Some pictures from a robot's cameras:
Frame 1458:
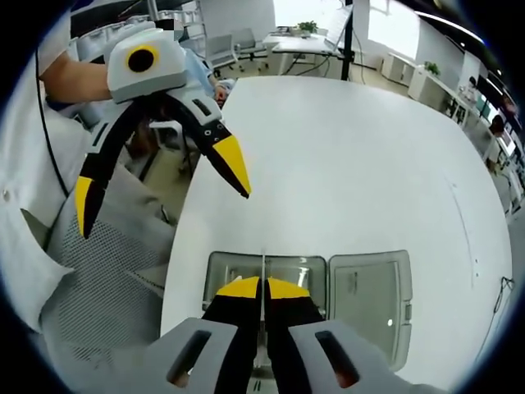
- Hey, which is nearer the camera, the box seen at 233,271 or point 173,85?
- Should be point 173,85.
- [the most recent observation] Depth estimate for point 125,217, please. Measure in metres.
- About 0.169 m from the camera.
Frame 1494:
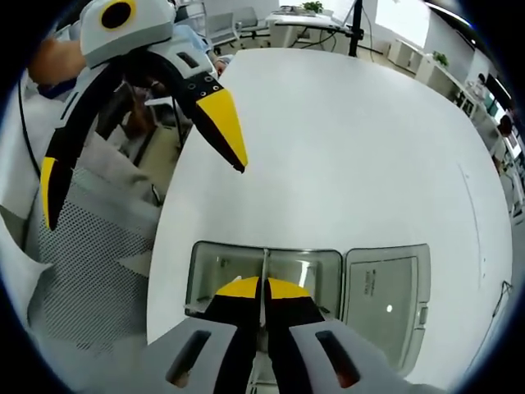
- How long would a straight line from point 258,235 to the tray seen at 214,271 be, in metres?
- I get 0.058 m.
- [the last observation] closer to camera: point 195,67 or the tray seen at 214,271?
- Point 195,67.
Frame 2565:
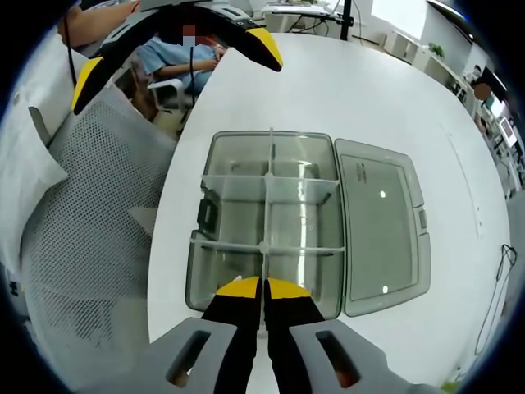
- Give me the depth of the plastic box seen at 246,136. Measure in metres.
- About 0.158 m.
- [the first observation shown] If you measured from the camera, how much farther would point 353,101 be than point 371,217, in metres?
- That's about 0.181 m.
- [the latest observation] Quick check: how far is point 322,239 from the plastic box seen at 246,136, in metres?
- Best guess: 0.122 m.
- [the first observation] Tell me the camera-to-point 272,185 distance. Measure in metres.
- The camera is 0.257 m from point 272,185.
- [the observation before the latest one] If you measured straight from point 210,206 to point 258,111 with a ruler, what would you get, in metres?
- Roughly 0.170 m.
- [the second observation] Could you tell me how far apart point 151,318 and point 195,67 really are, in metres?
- roughly 0.246 m
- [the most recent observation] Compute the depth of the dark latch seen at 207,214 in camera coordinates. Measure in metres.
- Somewhere near 0.140 m.
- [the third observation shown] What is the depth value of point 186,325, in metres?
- 0.050 m or so.
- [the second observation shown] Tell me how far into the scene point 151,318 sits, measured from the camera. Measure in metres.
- Somewhere near 0.136 m.
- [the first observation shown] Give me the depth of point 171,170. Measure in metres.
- The depth is 1.321 m.
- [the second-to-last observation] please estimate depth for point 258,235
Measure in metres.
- 0.172 m from the camera.
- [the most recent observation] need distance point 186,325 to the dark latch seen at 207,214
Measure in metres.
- About 0.098 m, straight-line.
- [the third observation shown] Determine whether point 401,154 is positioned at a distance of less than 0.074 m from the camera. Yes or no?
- No
